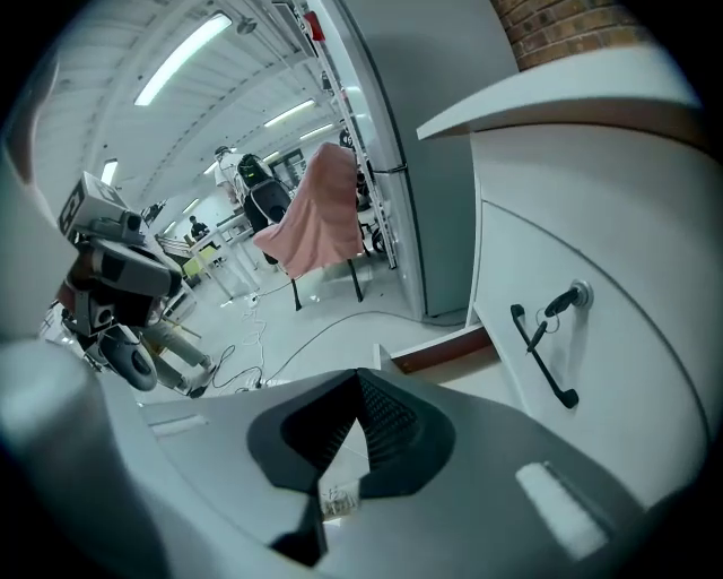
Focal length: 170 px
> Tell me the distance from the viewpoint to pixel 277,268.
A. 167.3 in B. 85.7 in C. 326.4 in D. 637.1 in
B
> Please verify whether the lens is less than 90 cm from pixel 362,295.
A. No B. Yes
A
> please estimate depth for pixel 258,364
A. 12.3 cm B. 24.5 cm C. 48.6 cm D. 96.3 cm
D
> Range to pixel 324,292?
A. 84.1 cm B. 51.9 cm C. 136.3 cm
C
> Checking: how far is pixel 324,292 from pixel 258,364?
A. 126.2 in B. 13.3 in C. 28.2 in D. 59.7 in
C
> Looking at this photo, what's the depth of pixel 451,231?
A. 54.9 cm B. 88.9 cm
A
